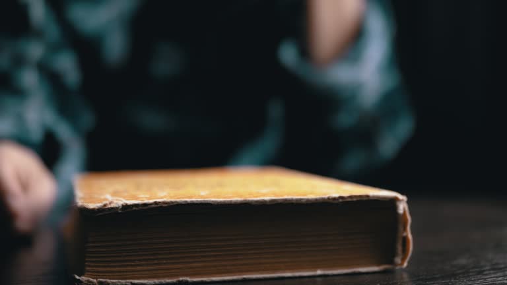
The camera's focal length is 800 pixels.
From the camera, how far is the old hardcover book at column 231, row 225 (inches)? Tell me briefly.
13.6 inches, roughly.

